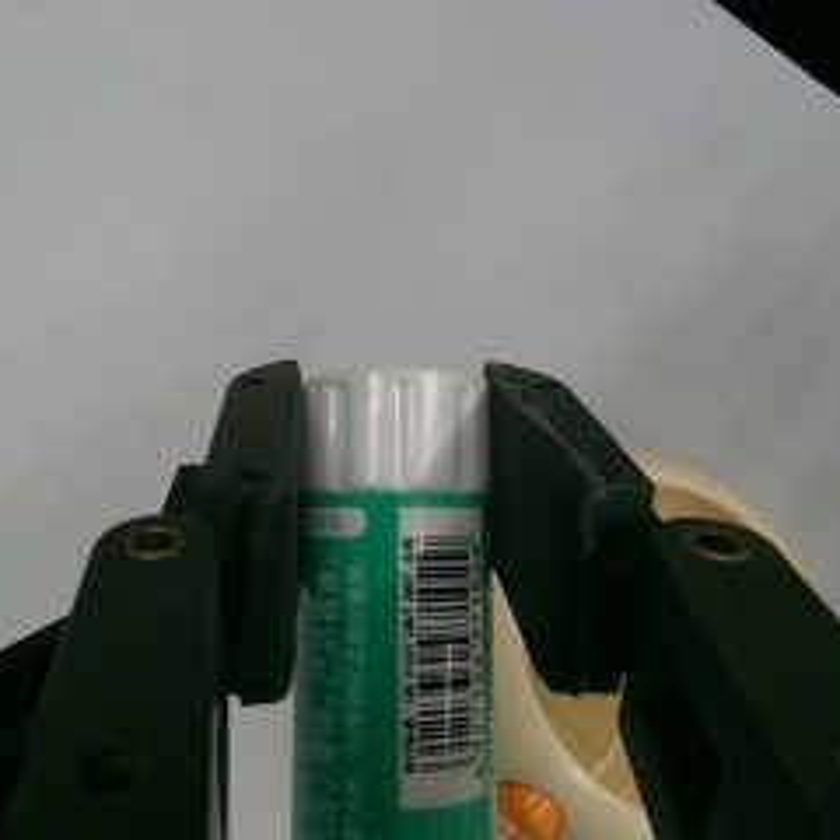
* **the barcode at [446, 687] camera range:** 85 mm
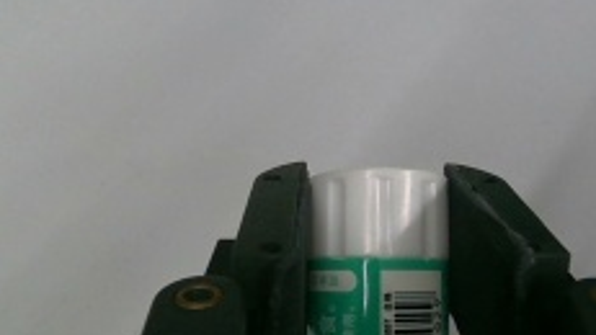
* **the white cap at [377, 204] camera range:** 89 mm
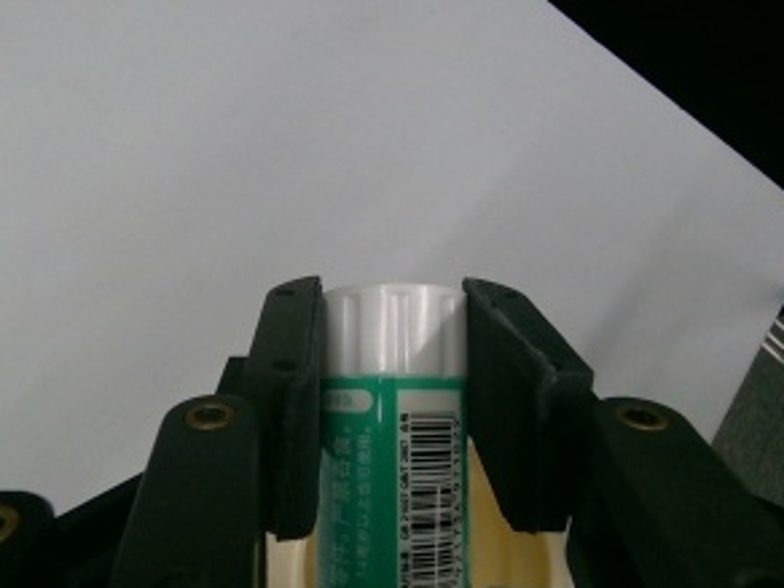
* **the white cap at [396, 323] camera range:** 90 mm
